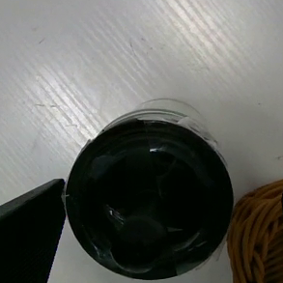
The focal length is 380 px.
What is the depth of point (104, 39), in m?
0.229
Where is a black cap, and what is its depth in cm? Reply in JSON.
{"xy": [149, 198], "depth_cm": 13.0}
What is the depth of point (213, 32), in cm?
22.8
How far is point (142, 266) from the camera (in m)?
0.135
